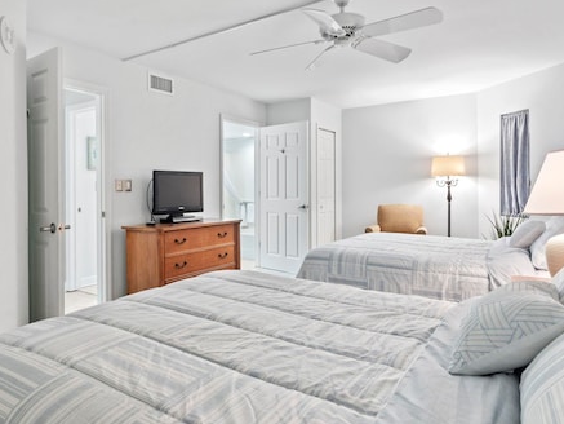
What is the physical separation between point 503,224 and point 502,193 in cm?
38

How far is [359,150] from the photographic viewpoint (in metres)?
6.24

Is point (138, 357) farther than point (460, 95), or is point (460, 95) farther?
point (460, 95)

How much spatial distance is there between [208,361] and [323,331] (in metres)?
0.41

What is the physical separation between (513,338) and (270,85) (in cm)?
440

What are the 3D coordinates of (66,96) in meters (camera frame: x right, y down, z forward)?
(-2.43, -1.30, 4.32)

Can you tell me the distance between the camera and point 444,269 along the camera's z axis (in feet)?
9.54

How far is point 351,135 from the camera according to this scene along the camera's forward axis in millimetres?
6297

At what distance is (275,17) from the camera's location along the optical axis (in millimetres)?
2839

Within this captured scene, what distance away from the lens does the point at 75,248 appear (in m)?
4.67

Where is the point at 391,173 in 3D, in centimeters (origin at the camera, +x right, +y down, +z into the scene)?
(161, -58, 599)

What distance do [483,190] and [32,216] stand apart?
511cm

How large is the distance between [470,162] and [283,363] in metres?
5.12

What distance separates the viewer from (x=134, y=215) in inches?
157

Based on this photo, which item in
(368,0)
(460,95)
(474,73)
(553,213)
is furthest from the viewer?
(460,95)

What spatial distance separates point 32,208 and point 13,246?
0.51m

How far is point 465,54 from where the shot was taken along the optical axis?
3800mm

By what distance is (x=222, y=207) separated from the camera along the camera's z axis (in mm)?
5088

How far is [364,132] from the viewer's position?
20.3 feet

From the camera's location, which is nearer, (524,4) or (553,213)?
(553,213)

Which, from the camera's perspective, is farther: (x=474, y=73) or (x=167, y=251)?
(x=474, y=73)

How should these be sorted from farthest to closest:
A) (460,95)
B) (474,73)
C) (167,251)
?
(460,95) → (474,73) → (167,251)

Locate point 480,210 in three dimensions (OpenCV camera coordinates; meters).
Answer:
(2.59, -0.04, 5.39)
